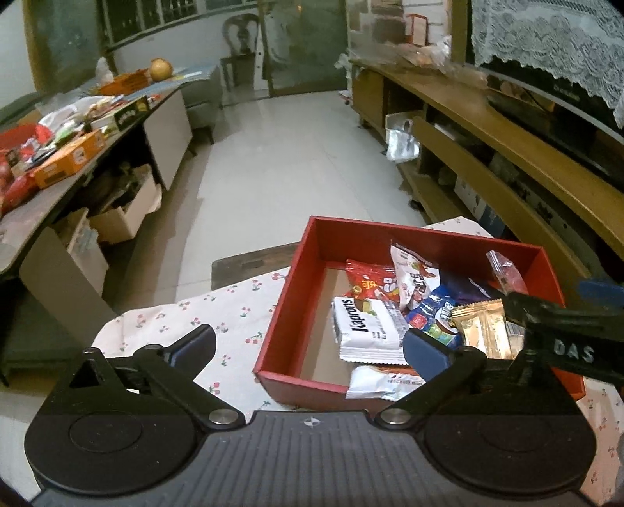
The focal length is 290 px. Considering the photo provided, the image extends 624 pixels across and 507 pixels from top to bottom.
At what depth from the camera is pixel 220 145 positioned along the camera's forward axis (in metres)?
1.46

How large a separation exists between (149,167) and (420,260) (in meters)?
0.84

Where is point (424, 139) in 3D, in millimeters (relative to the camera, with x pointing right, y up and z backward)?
(291, 319, -665)

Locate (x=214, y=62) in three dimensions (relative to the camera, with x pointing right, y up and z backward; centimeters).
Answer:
(-115.4, 237.9, -271.1)

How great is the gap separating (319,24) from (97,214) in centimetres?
242.0

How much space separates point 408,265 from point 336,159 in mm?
1010

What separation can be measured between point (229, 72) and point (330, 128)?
81.55 inches

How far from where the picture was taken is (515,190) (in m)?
0.43

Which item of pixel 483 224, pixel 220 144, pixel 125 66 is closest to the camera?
pixel 483 224

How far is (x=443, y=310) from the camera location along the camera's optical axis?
249mm

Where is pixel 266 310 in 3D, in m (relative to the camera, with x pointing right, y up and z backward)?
(-0.051, -0.052, -0.321)

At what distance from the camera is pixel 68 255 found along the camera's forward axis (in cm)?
37.1

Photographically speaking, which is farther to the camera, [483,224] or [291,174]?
[291,174]

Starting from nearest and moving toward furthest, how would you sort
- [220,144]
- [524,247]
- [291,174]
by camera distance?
[524,247] < [291,174] < [220,144]

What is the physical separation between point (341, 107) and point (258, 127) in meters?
0.60

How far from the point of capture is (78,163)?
1.386 feet

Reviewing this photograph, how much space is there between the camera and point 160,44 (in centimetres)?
239.5

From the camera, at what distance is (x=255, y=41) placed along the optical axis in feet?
8.67

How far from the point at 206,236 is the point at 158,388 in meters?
0.88

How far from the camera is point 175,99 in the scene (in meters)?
1.05

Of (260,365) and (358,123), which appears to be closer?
(260,365)

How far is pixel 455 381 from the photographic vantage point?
0.07 metres

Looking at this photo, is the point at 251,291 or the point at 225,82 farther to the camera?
the point at 225,82
